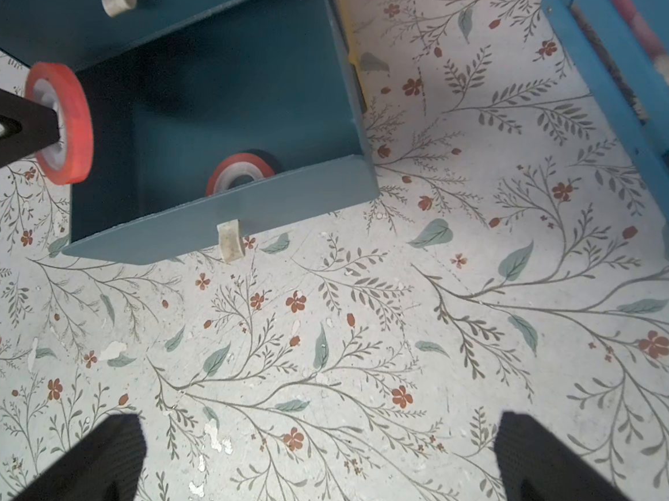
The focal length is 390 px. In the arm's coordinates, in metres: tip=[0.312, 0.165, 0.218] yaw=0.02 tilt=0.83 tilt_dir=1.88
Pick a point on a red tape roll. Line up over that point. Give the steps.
Red tape roll: at (52, 88)
Where the gripper would land: (404, 384)
Offset right in the picture ~ -0.150 m
Offset up in the picture ~ 0.139 m
Picture right, in the arm's axes = (cos(yaw), sin(yaw)) = (cos(0.02), sin(0.02)) = (1.000, 0.020)
Picture up, in the arm's axes = (-sin(yaw), cos(yaw)) = (-0.020, 1.000)
Move = offset right * picture right + offset up * picture up = -0.150 * (1.000, 0.020) + 0.139 * (-0.020, 1.000) = (-0.153, 0.136) m
New position = tip + move = (0.312, 0.165) + (-0.153, 0.136) = (0.159, 0.301) m
Distance to move = sqrt((-0.153)**2 + 0.136**2) = 0.205 m
Lined up before moving (within 0.02 m)? 0.205 >= 0.02, so no
